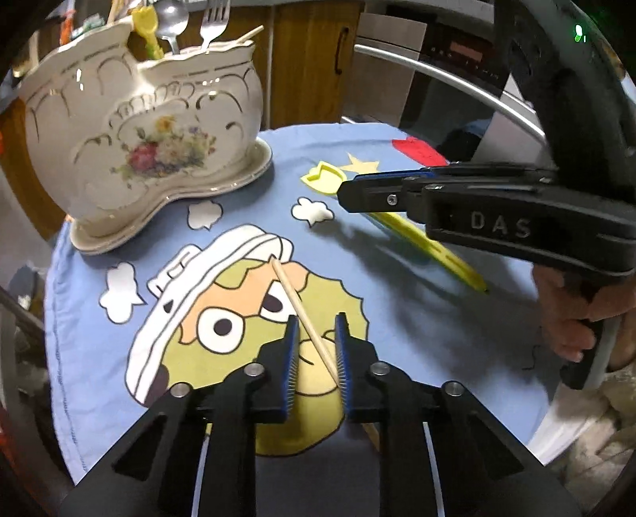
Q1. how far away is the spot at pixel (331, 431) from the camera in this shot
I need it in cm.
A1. Roughly 9.9 cm.

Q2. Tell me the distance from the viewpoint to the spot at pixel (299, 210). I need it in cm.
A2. Roughly 18.4 cm.

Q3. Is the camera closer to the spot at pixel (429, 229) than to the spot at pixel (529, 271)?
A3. Yes.

